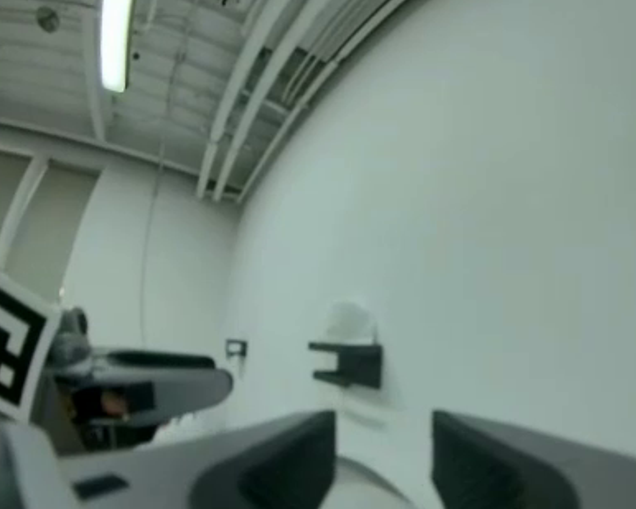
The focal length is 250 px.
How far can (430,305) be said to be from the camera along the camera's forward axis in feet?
1.304

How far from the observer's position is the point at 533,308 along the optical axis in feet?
0.796

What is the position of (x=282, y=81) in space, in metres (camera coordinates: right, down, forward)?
(-0.267, -1.120, 1.507)

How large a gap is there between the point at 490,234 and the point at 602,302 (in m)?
0.194

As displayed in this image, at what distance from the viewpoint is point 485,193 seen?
0.358 metres

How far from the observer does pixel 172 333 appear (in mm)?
2185

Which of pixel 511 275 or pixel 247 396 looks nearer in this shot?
pixel 511 275

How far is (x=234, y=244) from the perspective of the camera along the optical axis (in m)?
2.673

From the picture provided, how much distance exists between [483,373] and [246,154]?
107.94 inches

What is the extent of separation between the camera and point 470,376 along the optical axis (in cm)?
29.2

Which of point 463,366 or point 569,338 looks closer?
point 569,338

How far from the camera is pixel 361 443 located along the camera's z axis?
44.5cm

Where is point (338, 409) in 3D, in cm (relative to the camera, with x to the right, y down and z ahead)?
(3.8, 38.7, 54.7)

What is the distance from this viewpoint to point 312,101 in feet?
5.198

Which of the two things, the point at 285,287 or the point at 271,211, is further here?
the point at 271,211

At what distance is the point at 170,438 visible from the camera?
1.276 meters

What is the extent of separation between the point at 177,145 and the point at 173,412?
299.4 cm

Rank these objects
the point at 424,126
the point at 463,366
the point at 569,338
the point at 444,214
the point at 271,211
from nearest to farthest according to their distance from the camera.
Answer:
1. the point at 569,338
2. the point at 463,366
3. the point at 444,214
4. the point at 424,126
5. the point at 271,211

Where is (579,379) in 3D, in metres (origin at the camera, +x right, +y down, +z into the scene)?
(0.298, 0.140, 0.163)

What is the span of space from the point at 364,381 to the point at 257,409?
2.752ft

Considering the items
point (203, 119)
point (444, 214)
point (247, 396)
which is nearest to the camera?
point (444, 214)

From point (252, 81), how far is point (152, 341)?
225.2 cm

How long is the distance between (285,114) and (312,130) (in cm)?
43.1
